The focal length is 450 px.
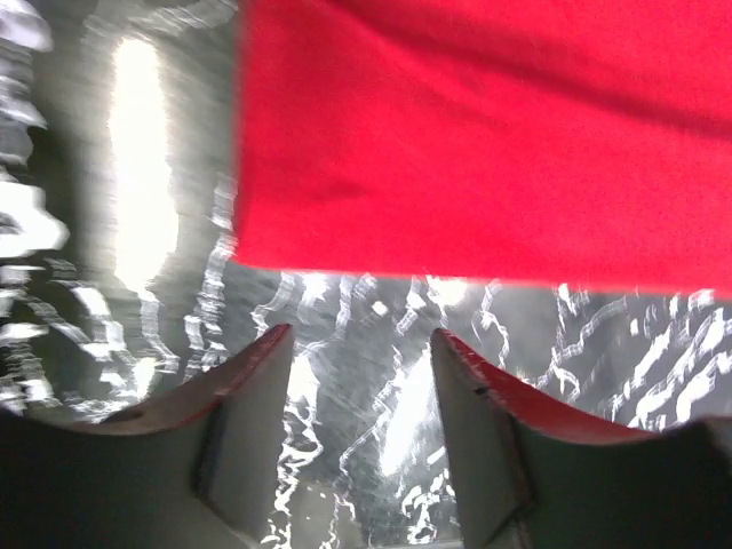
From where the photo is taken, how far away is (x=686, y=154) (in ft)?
0.760

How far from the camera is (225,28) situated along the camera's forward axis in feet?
0.545

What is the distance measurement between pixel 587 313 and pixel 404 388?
12.9 cm

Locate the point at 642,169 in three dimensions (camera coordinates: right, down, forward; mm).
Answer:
(144, -57, 231)

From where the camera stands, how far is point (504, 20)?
0.180 metres

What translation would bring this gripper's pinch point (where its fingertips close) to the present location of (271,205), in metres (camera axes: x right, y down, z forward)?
(-0.041, -0.052, 0.051)

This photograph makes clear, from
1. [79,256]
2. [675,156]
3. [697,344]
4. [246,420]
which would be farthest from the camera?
[697,344]

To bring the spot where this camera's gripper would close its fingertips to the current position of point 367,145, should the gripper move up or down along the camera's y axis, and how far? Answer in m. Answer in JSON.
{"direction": "up", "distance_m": 0.077}

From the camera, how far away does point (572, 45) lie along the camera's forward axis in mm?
190

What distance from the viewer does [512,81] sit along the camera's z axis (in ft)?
0.635

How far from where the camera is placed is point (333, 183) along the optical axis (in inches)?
7.92

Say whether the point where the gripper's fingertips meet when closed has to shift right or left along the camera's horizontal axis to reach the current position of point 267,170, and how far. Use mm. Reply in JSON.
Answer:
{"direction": "left", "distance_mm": 42}

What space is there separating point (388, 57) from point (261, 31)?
0.165ft

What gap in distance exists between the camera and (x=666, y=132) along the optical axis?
8.73 inches

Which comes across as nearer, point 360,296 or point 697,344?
point 360,296

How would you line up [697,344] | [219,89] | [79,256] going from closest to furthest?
[219,89] → [79,256] → [697,344]

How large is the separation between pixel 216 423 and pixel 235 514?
0.024 m

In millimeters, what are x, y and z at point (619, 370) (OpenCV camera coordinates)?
(188, 68, 330)

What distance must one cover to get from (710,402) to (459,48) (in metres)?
0.385

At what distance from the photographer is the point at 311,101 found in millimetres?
182

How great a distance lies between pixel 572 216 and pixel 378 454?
0.689 feet

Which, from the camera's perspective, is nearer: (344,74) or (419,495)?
(344,74)

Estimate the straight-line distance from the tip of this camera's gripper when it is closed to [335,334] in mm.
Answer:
109

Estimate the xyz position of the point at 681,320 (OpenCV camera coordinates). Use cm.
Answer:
(22.3, 3.0, 31.4)

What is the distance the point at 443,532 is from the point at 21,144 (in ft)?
1.392

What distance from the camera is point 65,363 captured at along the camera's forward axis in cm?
22.9

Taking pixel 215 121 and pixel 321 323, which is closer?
pixel 215 121
